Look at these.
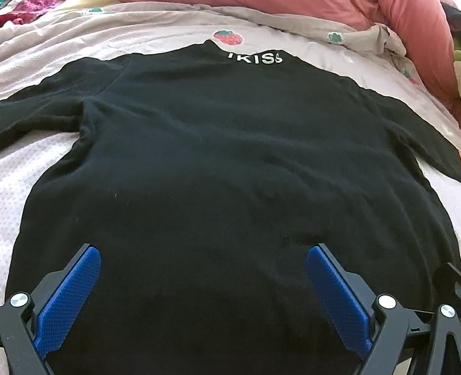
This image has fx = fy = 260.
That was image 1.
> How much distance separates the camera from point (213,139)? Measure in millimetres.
236 mm.
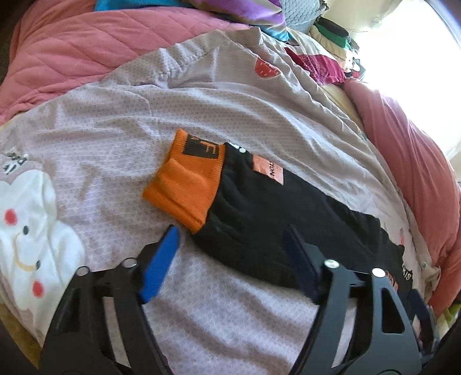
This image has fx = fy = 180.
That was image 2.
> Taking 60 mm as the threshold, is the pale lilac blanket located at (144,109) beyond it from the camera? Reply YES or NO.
YES.
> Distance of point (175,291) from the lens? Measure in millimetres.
97 mm.
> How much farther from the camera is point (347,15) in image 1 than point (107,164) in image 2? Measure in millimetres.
370 mm.
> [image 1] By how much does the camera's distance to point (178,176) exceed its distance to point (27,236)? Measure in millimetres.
64 mm.
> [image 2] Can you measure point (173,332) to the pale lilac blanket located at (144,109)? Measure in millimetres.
190 mm.
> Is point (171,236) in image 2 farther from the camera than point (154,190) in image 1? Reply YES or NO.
NO.
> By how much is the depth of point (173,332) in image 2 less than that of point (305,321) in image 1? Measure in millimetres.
69 mm.
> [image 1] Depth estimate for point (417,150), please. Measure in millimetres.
294 mm.
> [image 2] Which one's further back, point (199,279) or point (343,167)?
Point (343,167).
